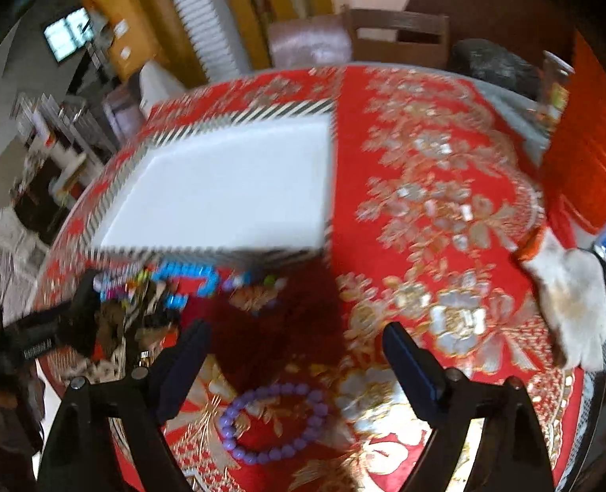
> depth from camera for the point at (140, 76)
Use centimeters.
About 68.1 centimetres
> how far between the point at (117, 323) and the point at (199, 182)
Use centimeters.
About 19.0 centimetres
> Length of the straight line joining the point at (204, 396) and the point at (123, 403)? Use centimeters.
About 11.7 centimetres
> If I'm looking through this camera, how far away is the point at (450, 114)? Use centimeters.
About 28.3 centimetres
